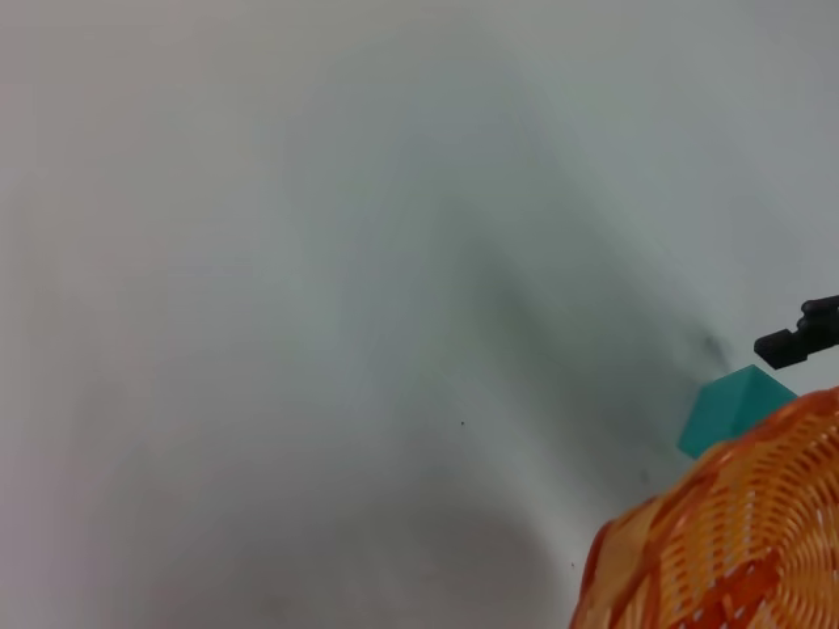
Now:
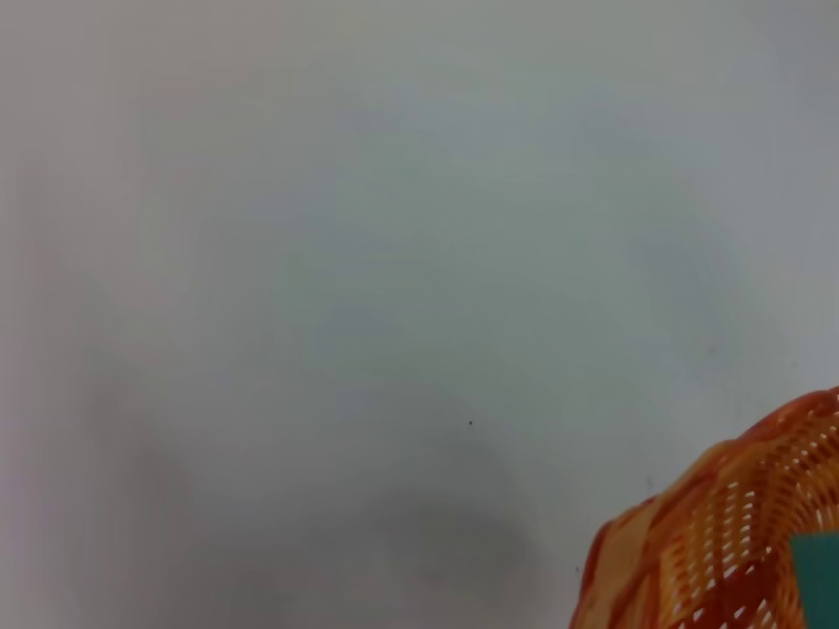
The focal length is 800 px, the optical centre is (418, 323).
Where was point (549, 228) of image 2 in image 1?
[540, 235]
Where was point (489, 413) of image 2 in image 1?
[483, 421]
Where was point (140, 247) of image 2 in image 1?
[134, 270]
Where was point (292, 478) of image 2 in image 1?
[289, 493]
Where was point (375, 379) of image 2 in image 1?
[368, 392]
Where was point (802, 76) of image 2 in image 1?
[797, 69]
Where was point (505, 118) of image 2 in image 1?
[492, 126]
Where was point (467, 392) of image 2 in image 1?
[460, 401]
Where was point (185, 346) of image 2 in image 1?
[180, 366]
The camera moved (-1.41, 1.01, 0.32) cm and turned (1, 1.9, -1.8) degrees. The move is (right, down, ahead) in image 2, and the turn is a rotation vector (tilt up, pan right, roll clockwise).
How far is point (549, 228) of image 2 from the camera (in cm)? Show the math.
Match in image 1: (540, 235)
Lens distortion: small
With the camera's turn undone = (540, 235) rotated by (-1, -1.9, 1.8) degrees = (515, 253)
Disparity in x = 515 - 549 = -34 px
Pixels from centre = 515 - 418 = 97 px
Depth = (focal length * move right - pixels from centre * move ahead) / disparity = (800 * (-1.41) - 97 * 0.32) / (-34) = (-1128 - 31.04) / (-34) = -1159.04 / (-34) = 34.1 cm
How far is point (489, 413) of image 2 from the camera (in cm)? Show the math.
Match in image 1: (483, 421)
Lens distortion: small
With the camera's turn undone = (483, 421) rotated by (-1, -1.9, 1.8) degrees = (453, 437)
Disparity in x = 453 - 489 = -36 px
Pixels from centre = 453 - 418 = 35 px
Depth = (focal length * move right - pixels from centre * move ahead) / disparity = (800 * (-1.41) - 35 * 0.32) / (-36) = (-1128 - 11.2) / (-36) = -1139.2 / (-36) = 31.6 cm
